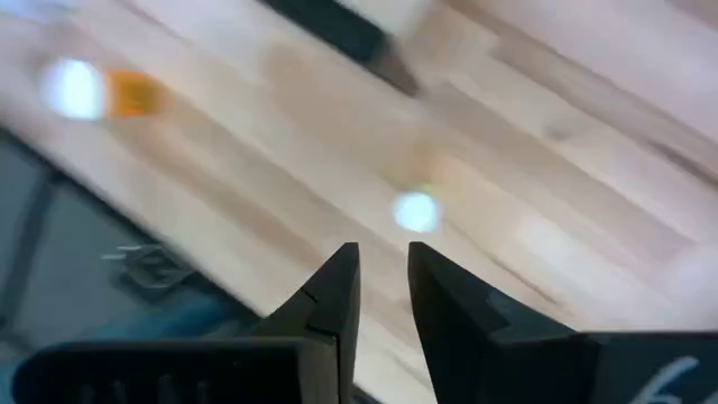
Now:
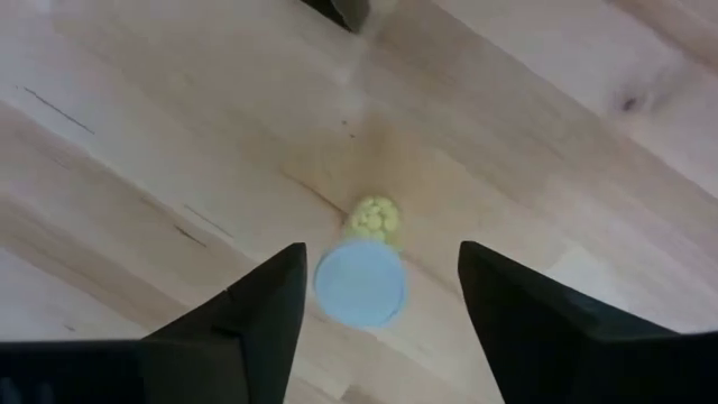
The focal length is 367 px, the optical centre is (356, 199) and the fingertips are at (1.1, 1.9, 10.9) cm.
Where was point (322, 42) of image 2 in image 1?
[396, 101]
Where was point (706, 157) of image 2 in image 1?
[603, 166]
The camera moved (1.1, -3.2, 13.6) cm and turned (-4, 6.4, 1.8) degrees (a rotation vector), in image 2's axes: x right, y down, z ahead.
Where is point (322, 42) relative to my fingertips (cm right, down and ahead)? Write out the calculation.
In image 1: (396, 101)
Lens distortion: small, but the parallax is too slight for a reliable depth
Estimated depth ~ 14.3 cm
Right of the camera = (x - centre x) * depth / focal length = (322 - 356) * 14.3 / 367 = -1.3 cm
Down from the camera = (y - centre y) * depth / focal length = (42 - 199) * 14.3 / 367 = -6.1 cm
From the fingertips = (right, down, depth) - fingertips = (-1.3, -6.1, 14.3) - (1.1, 1.9, 10.9) = (-2.4, -8.0, 3.4) cm
Would the fingertips close on that exact spot? no
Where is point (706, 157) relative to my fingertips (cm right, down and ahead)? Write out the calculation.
In image 1: (603, 166)
Lens distortion: small
Corrected for the turn = (603, 166) rotated by (4, -6.4, -1.8) degrees = (548, 136)
Shift in x = 548 - 706 = -158 px
Pixels from centre = 548 - 356 = 192 px
Depth = (focal length * move right - pixels from centre * move ahead) / shift = (367 * 1.1 - 192 * 13.6) / (-158) = (403.7 - 2611.2) / (-158) = -2207.5 / (-158) = 14.0 cm
Right of the camera = (x - centre x) * depth / focal length = (706 - 356) * 14.0 / 367 = 13.4 cm
Down from the camera = (y - centre y) * depth / focal length = (157 - 199) * 14.0 / 367 = -1.6 cm
From the fingertips = (right, down, depth) - fingertips = (13.4, -1.6, 14.0) - (1.1, 1.9, 10.9) = (12.3, -3.5, 3.1) cm
Would the fingertips close on that exact spot? no
